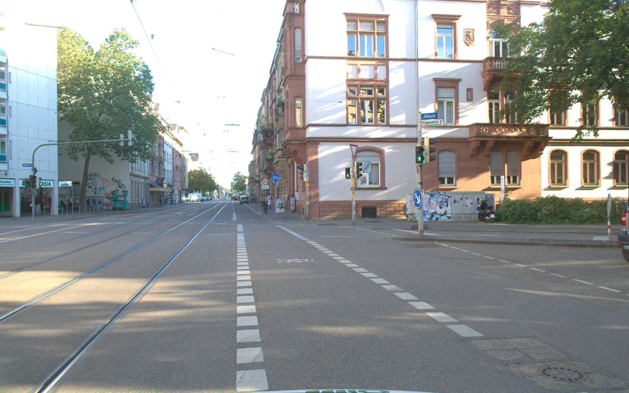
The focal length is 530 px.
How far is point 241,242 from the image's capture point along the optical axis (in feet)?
55.4

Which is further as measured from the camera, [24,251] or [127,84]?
[127,84]

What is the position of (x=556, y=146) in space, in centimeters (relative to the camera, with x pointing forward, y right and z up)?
(3556, 1591, 301)

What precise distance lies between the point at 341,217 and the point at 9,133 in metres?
29.0

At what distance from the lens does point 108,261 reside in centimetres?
1299

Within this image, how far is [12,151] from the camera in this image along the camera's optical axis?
4508cm

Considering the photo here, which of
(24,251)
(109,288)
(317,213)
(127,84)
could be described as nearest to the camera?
(109,288)

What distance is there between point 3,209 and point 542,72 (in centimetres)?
4707

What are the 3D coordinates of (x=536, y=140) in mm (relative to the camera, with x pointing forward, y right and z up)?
(35110, 14412, 3323)

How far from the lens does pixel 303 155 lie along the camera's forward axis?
3449 centimetres

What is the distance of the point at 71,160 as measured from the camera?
64.3 meters

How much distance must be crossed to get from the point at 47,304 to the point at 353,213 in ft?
86.0

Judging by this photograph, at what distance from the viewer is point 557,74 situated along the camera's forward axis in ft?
87.3

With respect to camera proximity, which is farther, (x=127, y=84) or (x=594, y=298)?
(x=127, y=84)

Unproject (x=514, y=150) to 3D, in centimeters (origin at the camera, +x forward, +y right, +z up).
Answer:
(3519, 1294, 270)

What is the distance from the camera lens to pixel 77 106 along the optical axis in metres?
53.6

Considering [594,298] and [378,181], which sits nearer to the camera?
[594,298]

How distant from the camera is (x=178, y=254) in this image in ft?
47.5

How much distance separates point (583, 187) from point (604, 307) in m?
31.9

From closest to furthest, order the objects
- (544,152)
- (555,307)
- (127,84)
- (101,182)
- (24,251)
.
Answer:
(555,307) < (24,251) < (544,152) < (127,84) < (101,182)

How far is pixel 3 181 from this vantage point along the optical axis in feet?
145

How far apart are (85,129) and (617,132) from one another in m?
47.4

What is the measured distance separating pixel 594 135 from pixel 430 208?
11294 mm
